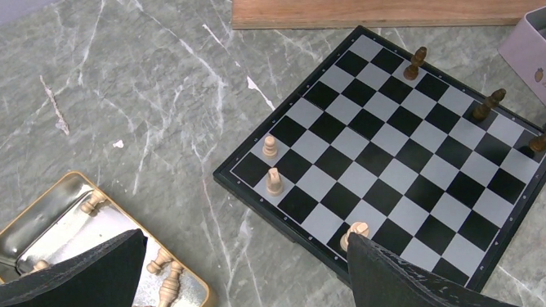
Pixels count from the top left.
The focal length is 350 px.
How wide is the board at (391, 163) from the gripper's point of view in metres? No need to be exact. 0.28m.
